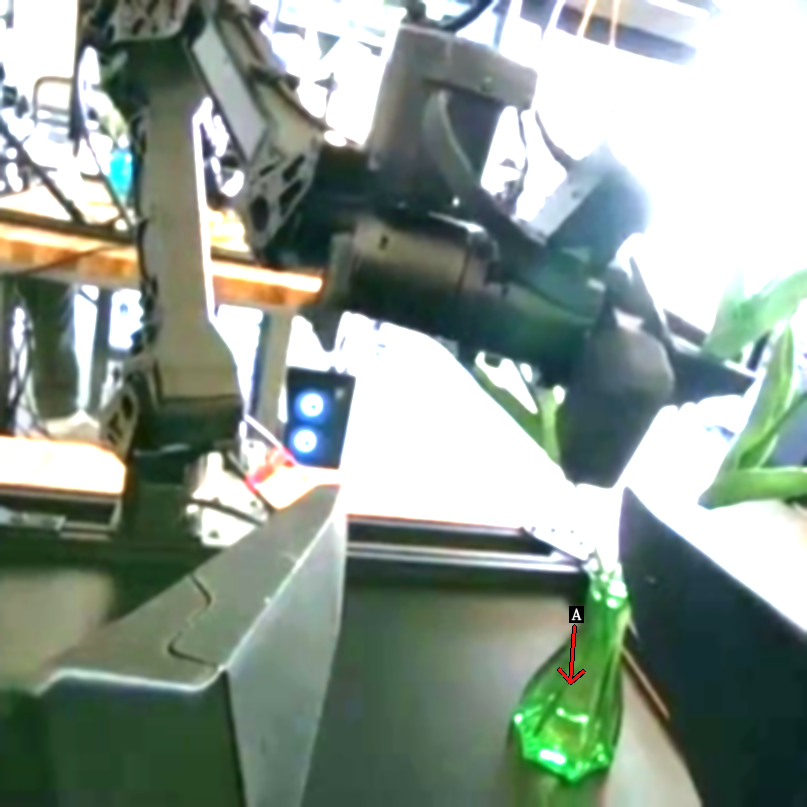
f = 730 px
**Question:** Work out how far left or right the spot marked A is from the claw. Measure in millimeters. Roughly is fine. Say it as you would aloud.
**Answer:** seventy-five millimetres right

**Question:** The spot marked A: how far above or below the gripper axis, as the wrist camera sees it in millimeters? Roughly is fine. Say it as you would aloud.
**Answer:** two hundred sixty-six millimetres down

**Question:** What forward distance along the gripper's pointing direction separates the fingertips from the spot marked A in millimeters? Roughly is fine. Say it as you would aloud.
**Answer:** two hundred sixty-one millimetres

